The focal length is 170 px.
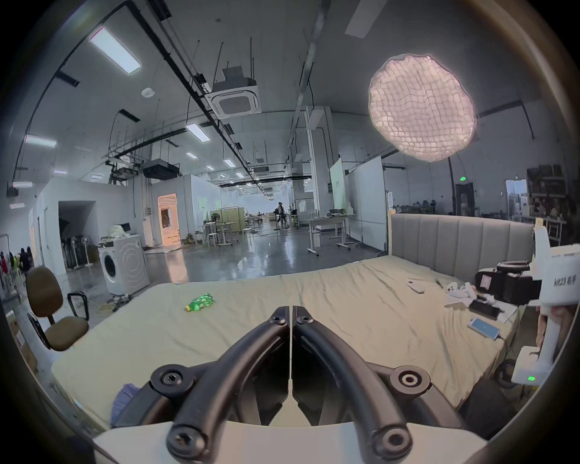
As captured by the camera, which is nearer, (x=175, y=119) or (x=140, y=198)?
(x=175, y=119)

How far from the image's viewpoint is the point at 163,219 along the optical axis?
6.236m

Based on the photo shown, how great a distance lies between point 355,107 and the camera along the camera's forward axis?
18.089ft

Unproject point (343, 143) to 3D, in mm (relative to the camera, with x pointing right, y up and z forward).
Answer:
(2503, 4214, 7135)

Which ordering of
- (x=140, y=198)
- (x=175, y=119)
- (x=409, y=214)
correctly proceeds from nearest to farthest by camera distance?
1. (x=409, y=214)
2. (x=175, y=119)
3. (x=140, y=198)

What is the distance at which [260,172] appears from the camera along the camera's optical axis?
773.7 cm

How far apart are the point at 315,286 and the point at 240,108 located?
147.39 inches

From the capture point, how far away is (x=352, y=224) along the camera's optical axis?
4.319 meters

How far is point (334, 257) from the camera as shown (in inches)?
124.13

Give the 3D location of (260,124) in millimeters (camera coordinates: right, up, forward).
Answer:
(-1288, 4737, 6540)

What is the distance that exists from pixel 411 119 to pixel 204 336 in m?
1.778

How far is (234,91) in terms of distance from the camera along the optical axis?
233.3cm

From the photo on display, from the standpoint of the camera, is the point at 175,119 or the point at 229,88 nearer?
the point at 229,88

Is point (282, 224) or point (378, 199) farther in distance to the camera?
point (282, 224)

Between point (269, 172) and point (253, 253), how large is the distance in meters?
5.005

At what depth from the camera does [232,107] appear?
2.831 m

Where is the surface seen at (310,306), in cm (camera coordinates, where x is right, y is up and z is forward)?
(9.6, -34.1, 75.0)

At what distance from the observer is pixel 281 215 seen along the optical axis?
7474 mm

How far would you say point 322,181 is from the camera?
20.268 feet

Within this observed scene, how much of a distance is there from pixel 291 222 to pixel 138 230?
22.431 ft

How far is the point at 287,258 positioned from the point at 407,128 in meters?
3.015

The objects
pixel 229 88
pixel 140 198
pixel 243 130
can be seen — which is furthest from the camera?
pixel 243 130

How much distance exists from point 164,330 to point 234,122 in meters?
7.823
